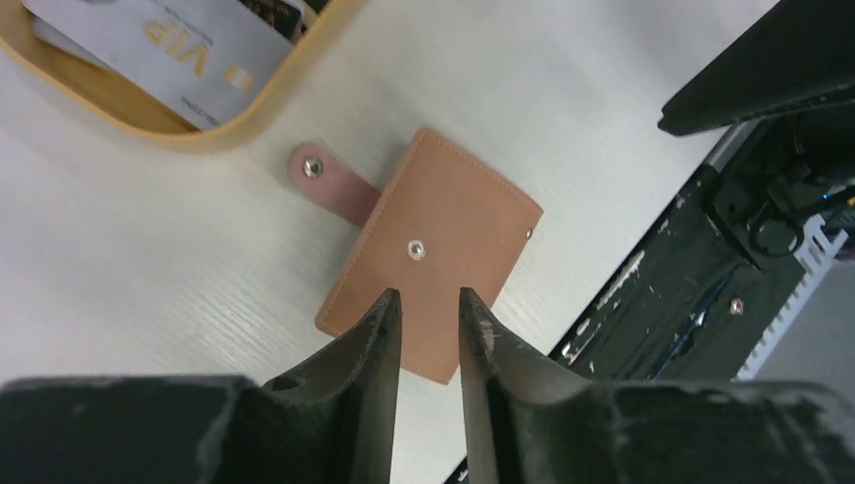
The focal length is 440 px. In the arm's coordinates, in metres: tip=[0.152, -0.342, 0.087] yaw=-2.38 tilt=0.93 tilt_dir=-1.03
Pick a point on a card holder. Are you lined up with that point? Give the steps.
Card holder: pixel (453, 221)
Spot straight below the gripper: (388, 282)
Offset right in the picture: about 0.027 m
Offset up in the picture: about 0.030 m
Picture right, in the arm's axes = (cos(yaw), sin(yaw)) = (cos(-2.38), sin(-2.38)) = (-0.724, -0.690)
Picture up, in the arm's axes = (-sin(yaw), cos(yaw)) = (0.690, -0.724)
Move = offset right * picture right + offset up * picture up = 0.027 * (-0.724, -0.690) + 0.030 * (0.690, -0.724) = (0.001, -0.040) m
Target = tip + move = (0.152, -0.342) + (0.001, -0.040) = (0.153, -0.382) m
Distance to move = sqrt(0.001^2 + (-0.040)^2) = 0.040 m
Lined up (within 0.02 m)? 0.040 >= 0.02, so no
